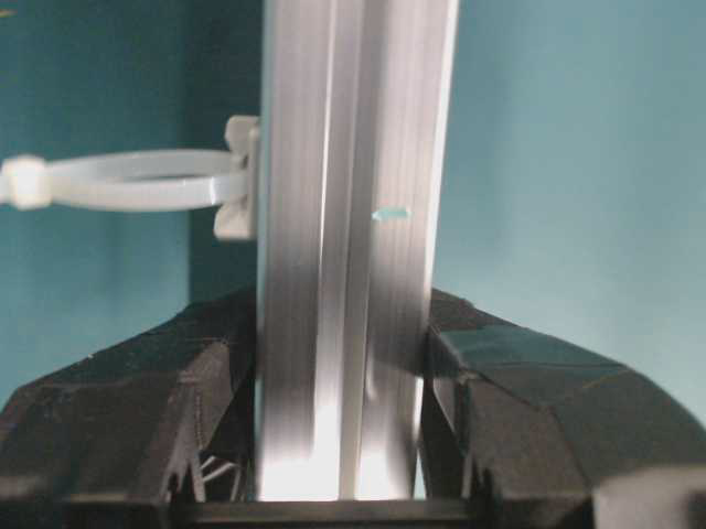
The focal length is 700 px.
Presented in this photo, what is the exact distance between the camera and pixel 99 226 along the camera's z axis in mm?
177

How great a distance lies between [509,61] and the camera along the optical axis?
168 mm

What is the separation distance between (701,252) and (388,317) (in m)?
0.106

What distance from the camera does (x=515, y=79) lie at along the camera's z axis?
0.170 m

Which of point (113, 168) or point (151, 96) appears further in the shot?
point (151, 96)

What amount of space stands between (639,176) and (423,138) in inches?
3.39

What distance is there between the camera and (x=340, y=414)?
0.408 feet

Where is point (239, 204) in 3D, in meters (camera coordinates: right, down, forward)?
(-0.018, -0.010, 0.130)

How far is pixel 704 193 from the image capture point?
0.584 feet

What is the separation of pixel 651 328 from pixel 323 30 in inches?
5.01

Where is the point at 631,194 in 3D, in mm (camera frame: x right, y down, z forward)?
(74, -17, 178)

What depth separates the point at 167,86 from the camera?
16.8 centimetres

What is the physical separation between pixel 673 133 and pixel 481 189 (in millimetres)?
49

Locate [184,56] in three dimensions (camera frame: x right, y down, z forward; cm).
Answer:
(-3.7, -4.8, 16.6)

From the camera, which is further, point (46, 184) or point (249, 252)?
point (249, 252)

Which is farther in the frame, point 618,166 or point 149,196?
point 618,166

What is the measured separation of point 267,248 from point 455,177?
73mm

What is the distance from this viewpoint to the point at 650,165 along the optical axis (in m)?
0.176

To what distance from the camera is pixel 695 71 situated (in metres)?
0.170

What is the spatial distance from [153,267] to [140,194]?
0.063 meters

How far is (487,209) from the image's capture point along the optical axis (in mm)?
179
